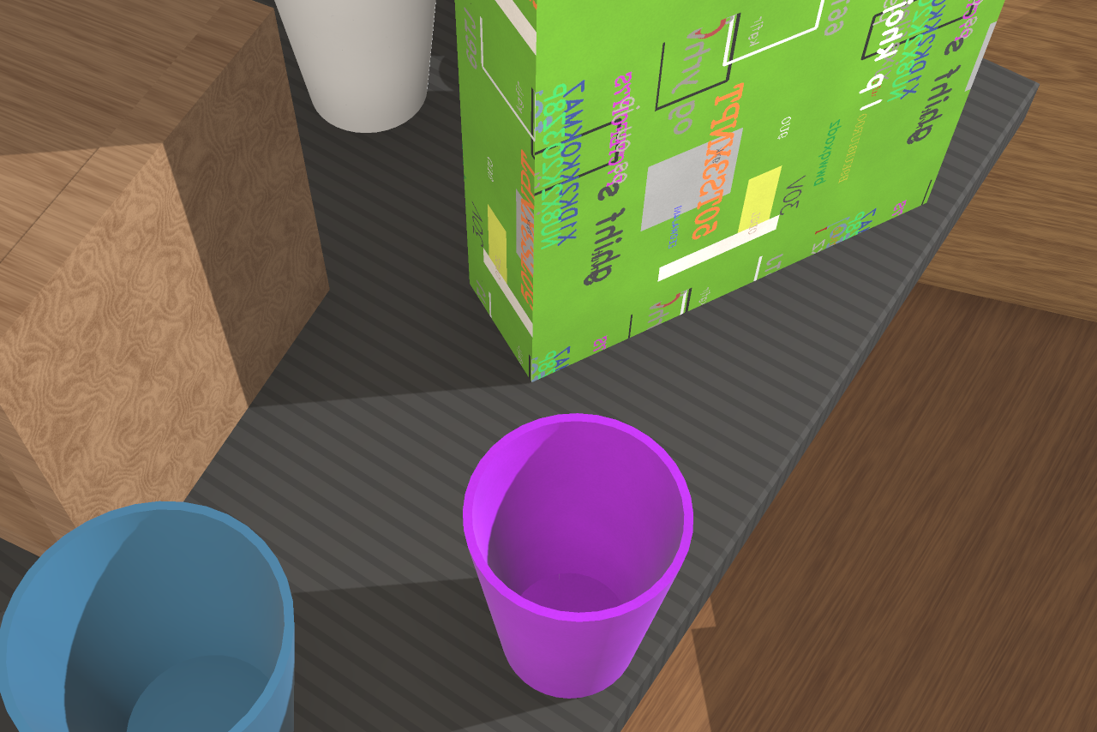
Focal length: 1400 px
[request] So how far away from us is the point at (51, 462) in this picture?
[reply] 0.456 meters.
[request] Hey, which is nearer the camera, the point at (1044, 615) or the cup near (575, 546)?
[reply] That would be the cup near (575, 546).
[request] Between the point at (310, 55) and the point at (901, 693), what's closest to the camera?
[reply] The point at (310, 55) is nearer.
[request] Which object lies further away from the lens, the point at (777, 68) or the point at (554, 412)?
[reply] The point at (554, 412) sits farther back.
